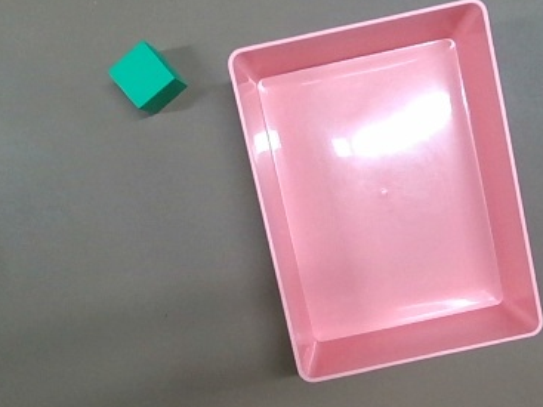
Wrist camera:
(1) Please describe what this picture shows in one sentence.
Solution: The picture shows a small green block beside an empty pink rectangular tray on a plain grey surface.
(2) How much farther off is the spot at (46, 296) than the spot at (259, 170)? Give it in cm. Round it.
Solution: 11 centimeters
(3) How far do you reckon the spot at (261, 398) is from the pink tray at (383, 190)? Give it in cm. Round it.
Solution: 28 centimeters
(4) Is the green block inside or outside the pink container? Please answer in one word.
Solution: Outside
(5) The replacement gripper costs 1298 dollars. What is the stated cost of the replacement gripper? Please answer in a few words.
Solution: 1298 dollars
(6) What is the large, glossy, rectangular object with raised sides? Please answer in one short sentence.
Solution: It is an empty pink tray.
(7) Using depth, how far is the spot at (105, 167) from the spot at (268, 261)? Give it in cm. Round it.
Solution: 21 centimeters
